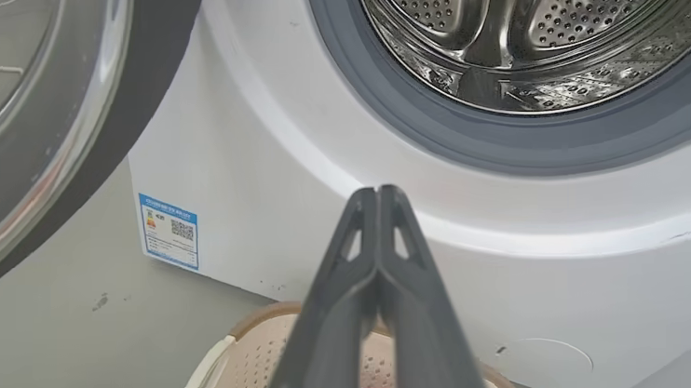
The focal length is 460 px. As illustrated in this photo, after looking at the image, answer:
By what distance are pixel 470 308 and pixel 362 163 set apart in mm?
204

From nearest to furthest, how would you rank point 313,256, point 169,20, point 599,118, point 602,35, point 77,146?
point 77,146 < point 169,20 < point 599,118 < point 313,256 < point 602,35

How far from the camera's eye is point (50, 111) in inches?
8.58

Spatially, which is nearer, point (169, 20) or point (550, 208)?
point (169, 20)

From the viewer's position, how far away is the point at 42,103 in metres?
0.226

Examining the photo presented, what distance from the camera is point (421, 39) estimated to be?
0.722 meters

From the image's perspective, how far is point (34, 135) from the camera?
8.79 inches

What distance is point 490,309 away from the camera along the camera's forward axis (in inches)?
19.02

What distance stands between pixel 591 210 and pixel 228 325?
436 millimetres

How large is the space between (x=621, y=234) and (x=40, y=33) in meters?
0.438

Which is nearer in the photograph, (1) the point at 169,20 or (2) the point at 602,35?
(1) the point at 169,20

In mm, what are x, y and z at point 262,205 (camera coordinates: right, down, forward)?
(-84, 11, 473)

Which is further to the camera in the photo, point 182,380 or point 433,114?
point 182,380

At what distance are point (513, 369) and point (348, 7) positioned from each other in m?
0.457

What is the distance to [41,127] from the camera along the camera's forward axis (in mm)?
222

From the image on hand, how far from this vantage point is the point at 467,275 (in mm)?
458

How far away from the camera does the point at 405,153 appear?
407mm

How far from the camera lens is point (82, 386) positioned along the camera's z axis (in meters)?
0.517

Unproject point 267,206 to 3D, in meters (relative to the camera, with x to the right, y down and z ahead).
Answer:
(-0.078, 0.012, 0.470)

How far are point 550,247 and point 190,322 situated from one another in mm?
429

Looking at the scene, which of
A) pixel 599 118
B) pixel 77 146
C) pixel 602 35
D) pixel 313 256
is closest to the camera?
pixel 77 146

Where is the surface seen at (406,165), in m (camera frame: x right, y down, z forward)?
(0.055, -0.026, 0.414)

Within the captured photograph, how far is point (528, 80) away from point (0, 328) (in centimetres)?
76.2
